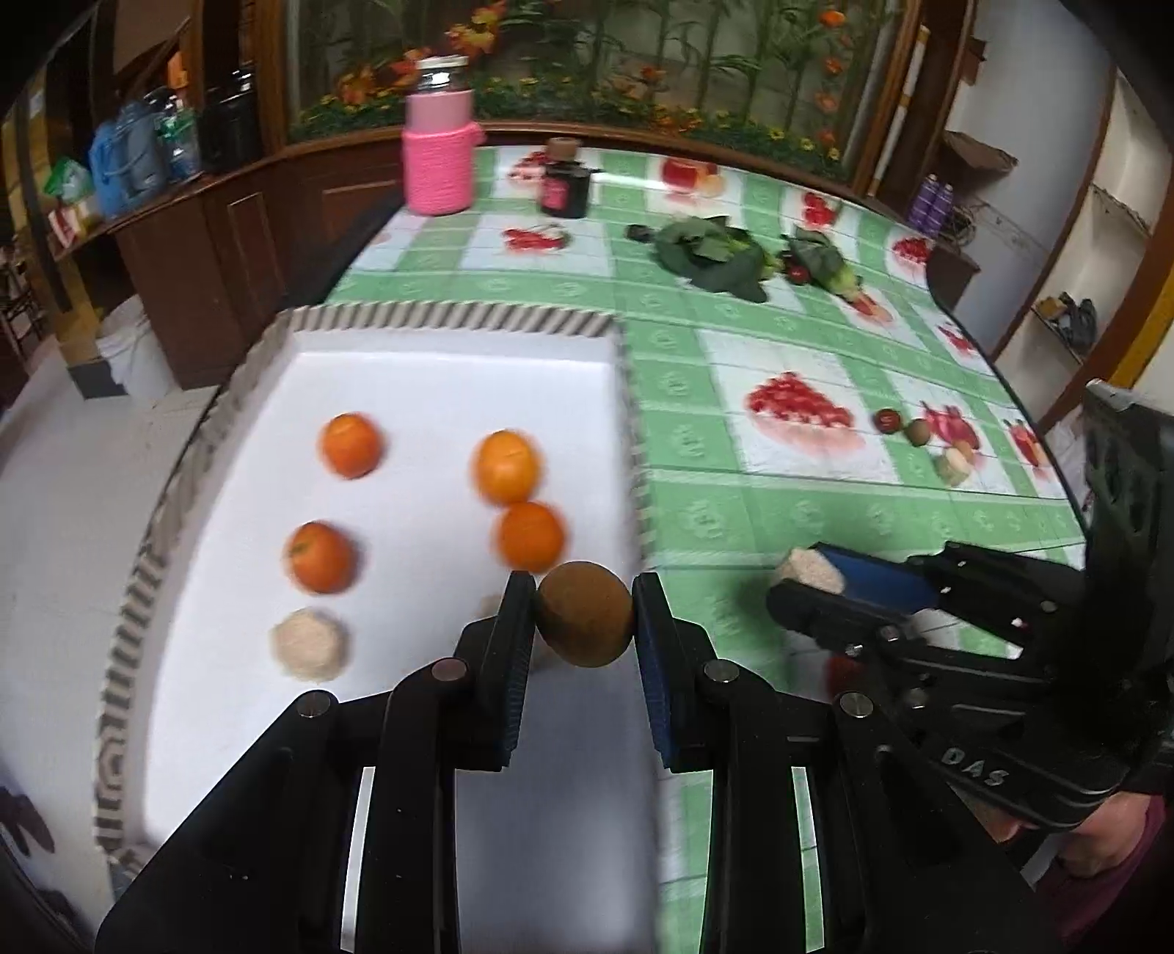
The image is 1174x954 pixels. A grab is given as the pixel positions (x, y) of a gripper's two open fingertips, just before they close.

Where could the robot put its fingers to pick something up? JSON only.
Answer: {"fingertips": [[255, 626], [384, 674]]}

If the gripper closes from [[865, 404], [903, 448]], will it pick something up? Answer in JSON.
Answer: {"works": true}

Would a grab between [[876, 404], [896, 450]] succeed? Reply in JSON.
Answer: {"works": true}

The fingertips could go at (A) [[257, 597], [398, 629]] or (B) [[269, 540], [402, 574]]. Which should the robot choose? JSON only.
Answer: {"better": "B", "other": "slips"}

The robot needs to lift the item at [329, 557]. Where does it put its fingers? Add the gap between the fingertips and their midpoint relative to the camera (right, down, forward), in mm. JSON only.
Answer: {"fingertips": [[285, 605], [368, 533]], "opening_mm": 51, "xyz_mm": [-112, 39, 173]}

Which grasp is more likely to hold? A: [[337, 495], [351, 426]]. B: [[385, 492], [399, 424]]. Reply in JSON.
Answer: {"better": "A", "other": "slips"}

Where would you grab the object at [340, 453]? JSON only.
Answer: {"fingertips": [[310, 478], [401, 437]]}

